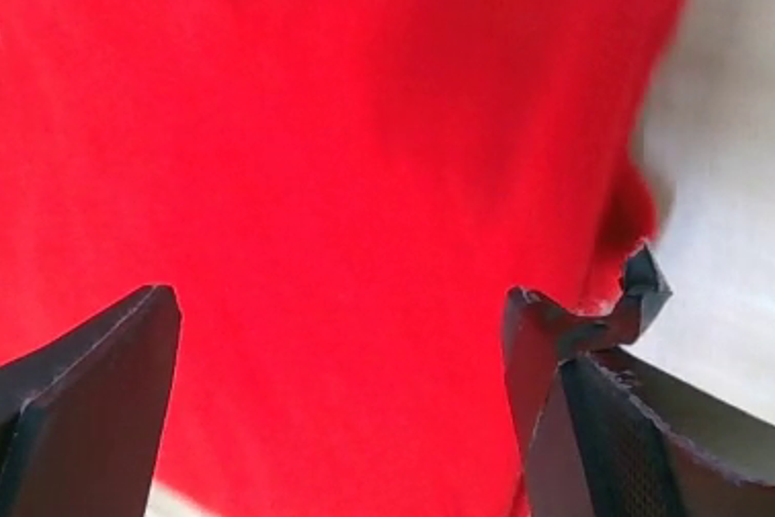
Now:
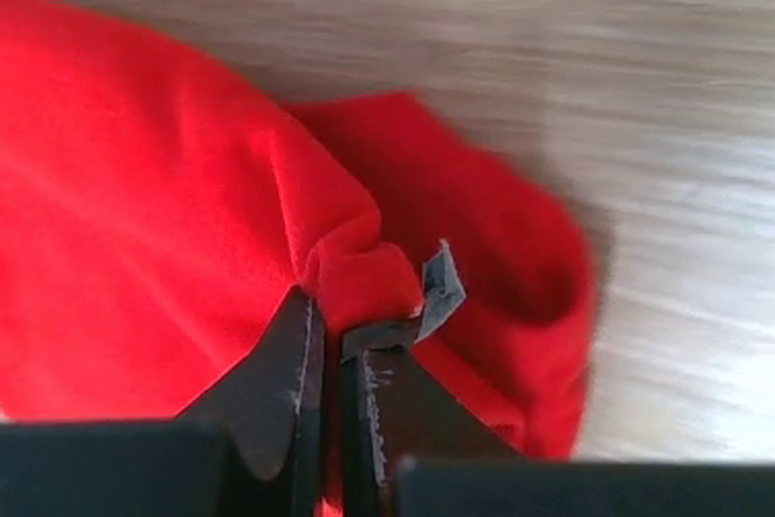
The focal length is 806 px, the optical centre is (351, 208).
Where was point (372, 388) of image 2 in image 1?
on the gripper
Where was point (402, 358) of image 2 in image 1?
on the gripper
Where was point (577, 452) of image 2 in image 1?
on the gripper
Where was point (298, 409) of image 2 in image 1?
on the gripper
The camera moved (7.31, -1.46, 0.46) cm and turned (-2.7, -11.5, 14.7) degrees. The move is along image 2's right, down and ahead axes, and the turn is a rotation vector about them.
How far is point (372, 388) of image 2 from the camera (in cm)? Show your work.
Match in image 1: it moves with the camera, so can't triangulate
Depth by eye ~ 9.4 cm
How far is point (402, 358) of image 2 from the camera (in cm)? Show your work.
Match in image 1: it moves with the camera, so can't triangulate
Depth by eye ~ 10.7 cm
